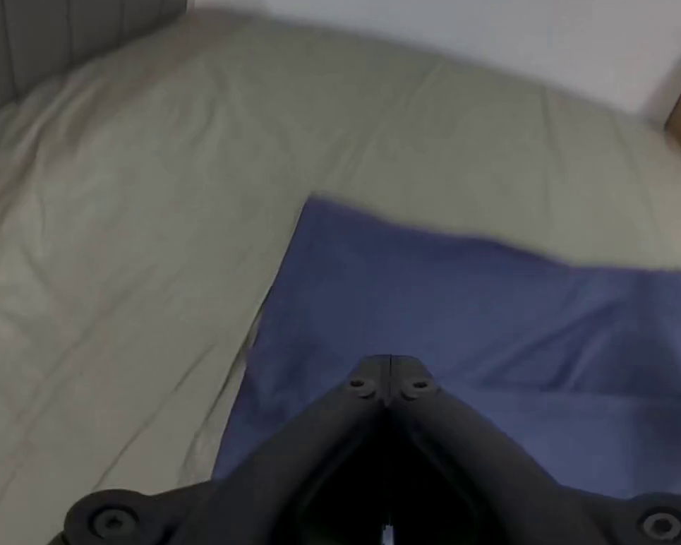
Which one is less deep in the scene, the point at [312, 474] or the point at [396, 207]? the point at [312, 474]
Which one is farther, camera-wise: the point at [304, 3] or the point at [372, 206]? the point at [304, 3]
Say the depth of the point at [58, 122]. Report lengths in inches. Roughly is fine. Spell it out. eighteen inches
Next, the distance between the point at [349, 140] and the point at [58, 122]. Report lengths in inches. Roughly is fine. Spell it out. seventeen inches
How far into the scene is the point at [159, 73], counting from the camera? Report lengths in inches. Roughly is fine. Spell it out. twenty-three inches
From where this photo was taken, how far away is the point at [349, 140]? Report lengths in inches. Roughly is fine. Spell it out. twenty-one inches
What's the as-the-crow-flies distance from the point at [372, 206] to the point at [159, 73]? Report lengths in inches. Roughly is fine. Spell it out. eighteen inches
